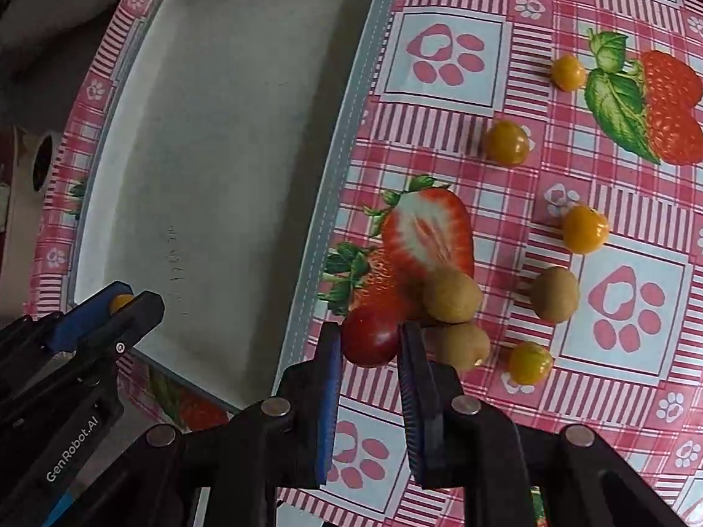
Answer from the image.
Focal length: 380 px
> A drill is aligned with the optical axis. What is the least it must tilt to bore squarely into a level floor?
approx. 20°
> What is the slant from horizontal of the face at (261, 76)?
approx. 1°
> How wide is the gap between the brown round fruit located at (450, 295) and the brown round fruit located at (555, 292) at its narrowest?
approx. 0.023 m
